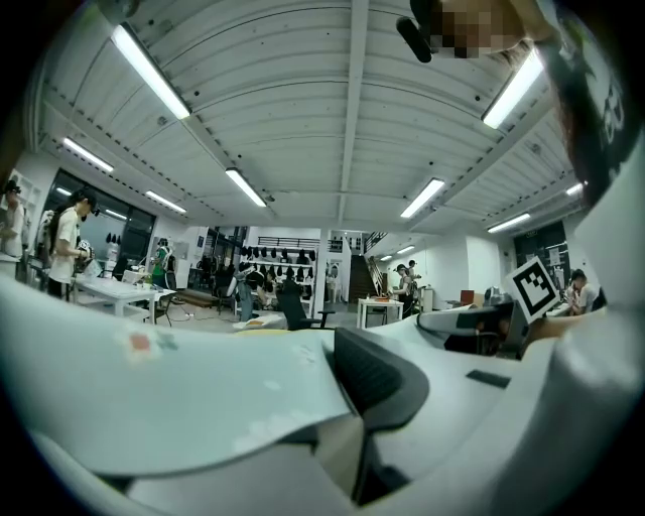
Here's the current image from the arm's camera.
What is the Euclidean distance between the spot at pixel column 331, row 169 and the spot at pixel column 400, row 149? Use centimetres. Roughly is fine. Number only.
114
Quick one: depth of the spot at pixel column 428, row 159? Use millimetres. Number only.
1757
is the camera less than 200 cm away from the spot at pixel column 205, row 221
No.
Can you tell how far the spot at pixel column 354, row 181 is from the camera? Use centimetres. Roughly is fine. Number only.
261
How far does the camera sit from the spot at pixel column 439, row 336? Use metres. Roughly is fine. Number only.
0.17
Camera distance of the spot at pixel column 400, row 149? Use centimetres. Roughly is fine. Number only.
172
